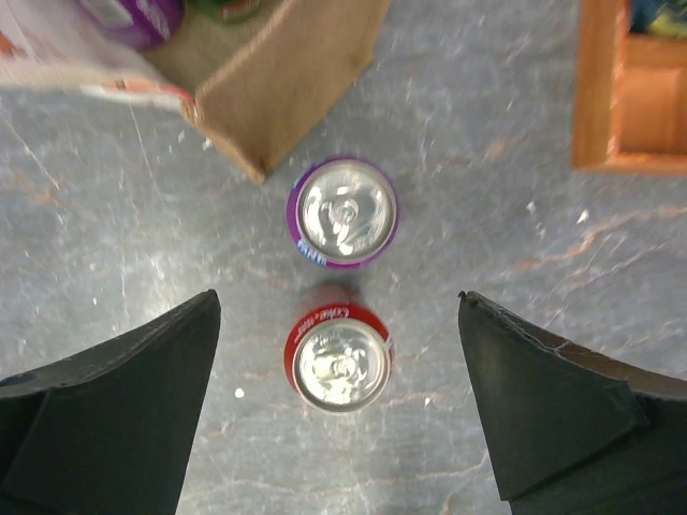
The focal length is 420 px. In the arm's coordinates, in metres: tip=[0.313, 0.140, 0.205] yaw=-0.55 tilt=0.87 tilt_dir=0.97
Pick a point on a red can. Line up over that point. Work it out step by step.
Red can: pixel (338, 366)
Spot straight below the gripper: (325, 275)
Offset right in the image ≈ 0.004 m
Offset up in the image ≈ -0.043 m
Image right, in the arm's axes = (cos(yaw), sin(yaw)) = (cos(-0.55), sin(-0.55)) = (0.853, -0.523)
Image up, in the arm's axes = (-sin(yaw), cos(yaw)) = (0.523, 0.853)
Move = offset right × image right + offset up × image up = 0.004 × (0.853, -0.523) + (-0.043) × (0.523, 0.853) = (-0.019, -0.039) m
Goal = tip + move = (0.313, 0.140) + (-0.019, -0.039) = (0.294, 0.101) m
Distance to move = √((-0.019)² + (-0.039)²) = 0.043 m
Already lined up (within 0.02 m)? 0.043 ≥ 0.02, so no
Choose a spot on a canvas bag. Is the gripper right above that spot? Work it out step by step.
Canvas bag: pixel (291, 75)
Spot straight below the gripper: (325, 275)
Offset right in the image ≈ -0.021 m
Offset up in the image ≈ 0.118 m
Image right, in the arm's axes = (cos(yaw), sin(yaw)) = (cos(-0.55), sin(-0.55)) = (0.853, -0.523)
Image up, in the arm's axes = (-sin(yaw), cos(yaw)) = (0.523, 0.853)
Move = offset right × image right + offset up × image up = -0.021 × (0.853, -0.523) + 0.118 × (0.523, 0.853) = (0.044, 0.112) m
Goal = tip + move = (0.313, 0.140) + (0.044, 0.112) = (0.357, 0.252) m
Distance to move = √(0.044² + 0.112²) = 0.120 m
Lined up (within 0.02 m)? 0.120 ≥ 0.02, so no
